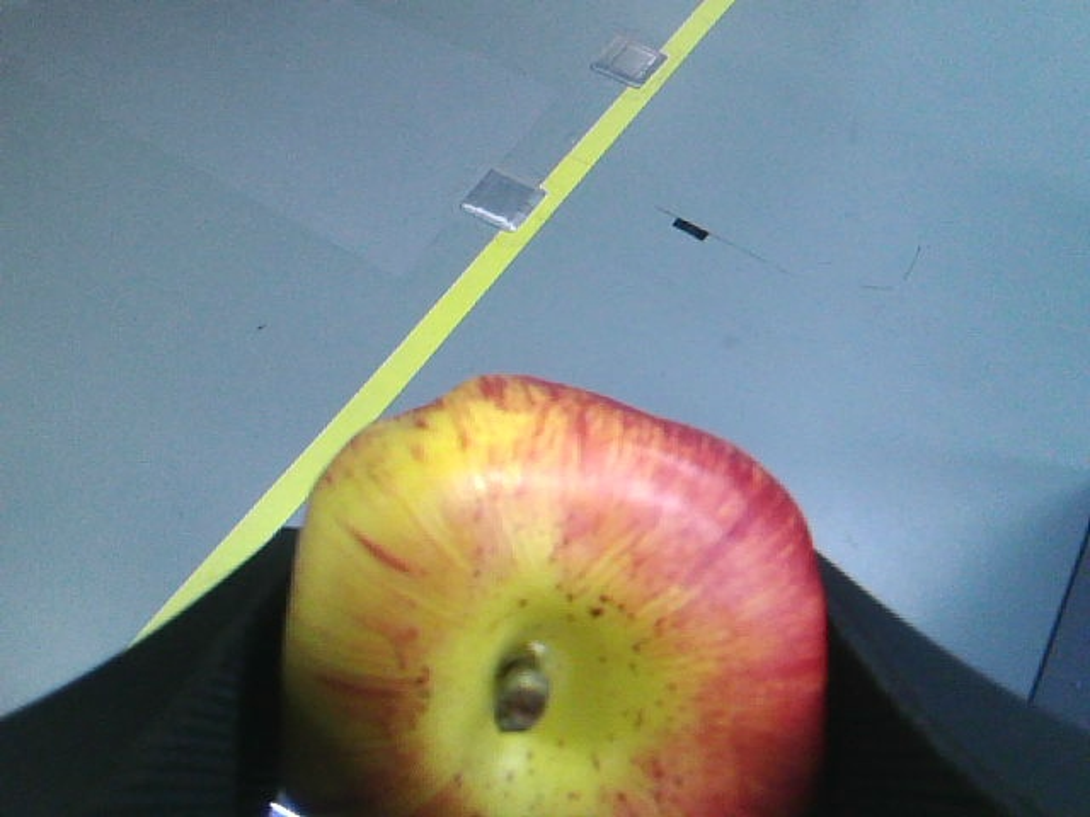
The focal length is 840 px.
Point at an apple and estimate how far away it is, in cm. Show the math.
Pixel: (557, 599)
Opposite edges: (290, 596), (823, 596)
Apparent span = 823 - 290 = 533 px
True span ≈ 6.0 cm
Depth = focal length * true span / apparent span = 840 * 6.0 / 533 = 9.5 cm
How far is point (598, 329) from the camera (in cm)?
136.7
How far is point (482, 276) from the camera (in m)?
1.43
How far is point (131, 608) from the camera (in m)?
1.14
